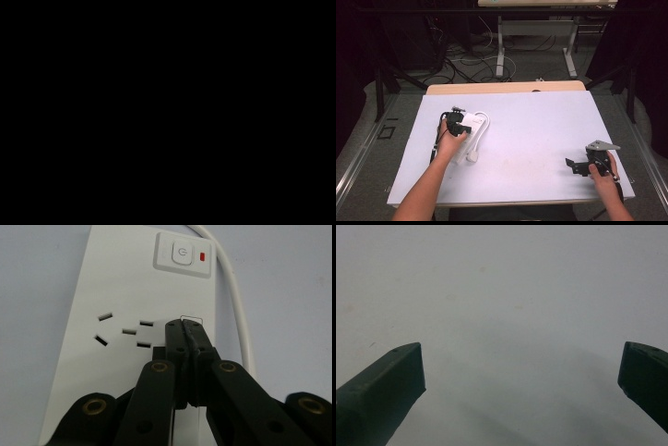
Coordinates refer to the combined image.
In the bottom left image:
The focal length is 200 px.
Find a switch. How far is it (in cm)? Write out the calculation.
Location: (182, 252)
Edges: (172, 252), (192, 252)
Size in the image = 192 - 172 = 20 px
Actual size ≈ 1.3 cm
Depth = focal length · actual size / size in the image = 200 · 1.3 / 20 = 13.0 cm
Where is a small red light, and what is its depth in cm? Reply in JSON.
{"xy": [203, 255], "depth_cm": 13.4}
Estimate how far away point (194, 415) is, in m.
0.094
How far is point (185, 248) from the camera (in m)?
0.132
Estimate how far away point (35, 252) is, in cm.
14.0
